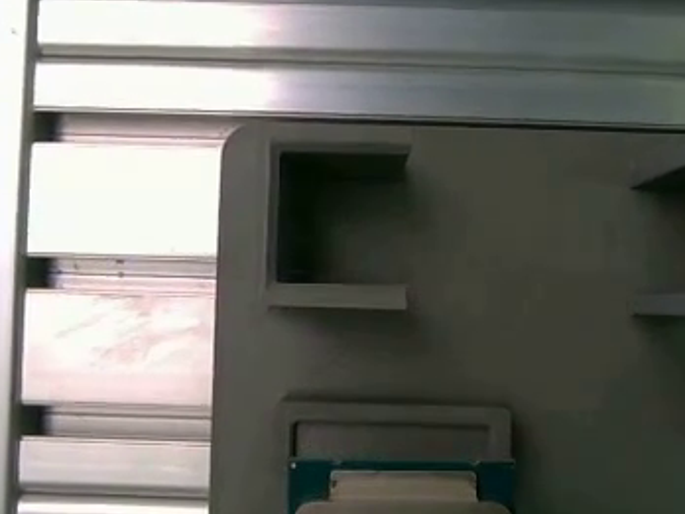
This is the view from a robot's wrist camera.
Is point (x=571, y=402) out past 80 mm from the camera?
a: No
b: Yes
b: Yes
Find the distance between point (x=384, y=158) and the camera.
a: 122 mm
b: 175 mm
b: 175 mm
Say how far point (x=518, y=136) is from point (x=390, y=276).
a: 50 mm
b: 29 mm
a: 50 mm
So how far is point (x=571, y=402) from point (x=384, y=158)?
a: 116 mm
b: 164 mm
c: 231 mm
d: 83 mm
d: 83 mm
